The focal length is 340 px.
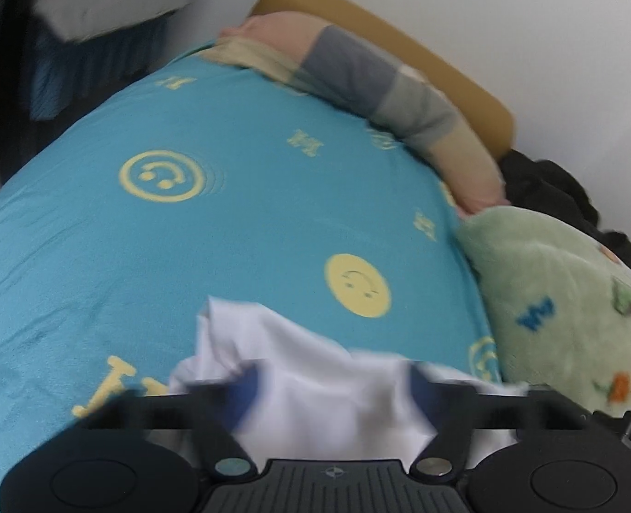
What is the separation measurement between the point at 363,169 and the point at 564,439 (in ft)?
1.46

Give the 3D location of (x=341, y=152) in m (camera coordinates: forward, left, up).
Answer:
(0.465, -0.034, 0.146)

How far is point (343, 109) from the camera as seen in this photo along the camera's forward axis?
57.7 centimetres

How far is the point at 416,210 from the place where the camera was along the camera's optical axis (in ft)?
1.56

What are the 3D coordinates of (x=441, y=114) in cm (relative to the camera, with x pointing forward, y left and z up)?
(59.0, -23.6, 27.8)

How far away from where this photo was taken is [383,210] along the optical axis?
42.3cm

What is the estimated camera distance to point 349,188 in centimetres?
41.2

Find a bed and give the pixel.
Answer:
[194,249]

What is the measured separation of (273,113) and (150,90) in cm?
17.2

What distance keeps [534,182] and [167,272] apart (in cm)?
71.8

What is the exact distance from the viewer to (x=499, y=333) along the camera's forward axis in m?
0.38

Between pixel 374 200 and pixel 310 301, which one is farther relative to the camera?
pixel 374 200

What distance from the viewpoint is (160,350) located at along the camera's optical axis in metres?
0.18

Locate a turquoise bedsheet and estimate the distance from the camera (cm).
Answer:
(221,240), 26.4 cm

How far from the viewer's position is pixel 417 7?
75.3 centimetres

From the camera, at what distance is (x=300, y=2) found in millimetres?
672

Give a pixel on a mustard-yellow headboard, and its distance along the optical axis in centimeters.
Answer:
[424,51], 78.3 centimeters

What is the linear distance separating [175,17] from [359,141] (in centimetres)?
84.1

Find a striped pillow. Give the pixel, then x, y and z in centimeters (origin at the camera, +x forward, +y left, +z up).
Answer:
(378, 92), at (55.8, -10.7, 29.4)

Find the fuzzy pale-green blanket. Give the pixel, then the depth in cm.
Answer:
[571, 304], 33.1 cm

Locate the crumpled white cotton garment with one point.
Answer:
(332, 369)

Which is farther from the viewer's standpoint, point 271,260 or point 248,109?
point 248,109

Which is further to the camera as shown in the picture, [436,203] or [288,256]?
[436,203]
